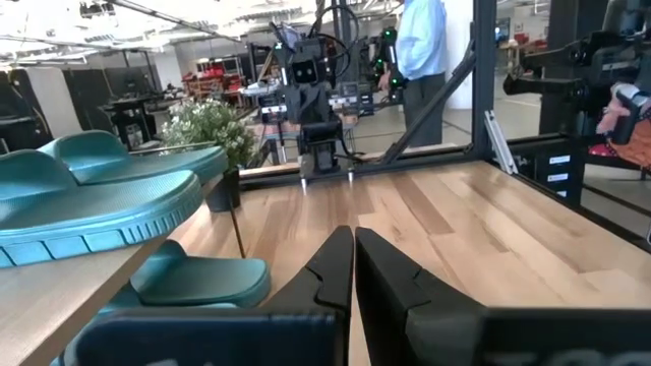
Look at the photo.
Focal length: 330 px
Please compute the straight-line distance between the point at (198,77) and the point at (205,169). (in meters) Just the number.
4.584
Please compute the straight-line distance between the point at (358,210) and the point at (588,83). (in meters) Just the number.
0.607
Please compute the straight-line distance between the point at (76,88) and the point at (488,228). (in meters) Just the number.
5.337
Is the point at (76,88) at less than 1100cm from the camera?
Yes
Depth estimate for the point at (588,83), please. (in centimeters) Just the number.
72.0
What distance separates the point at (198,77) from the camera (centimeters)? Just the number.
438.0
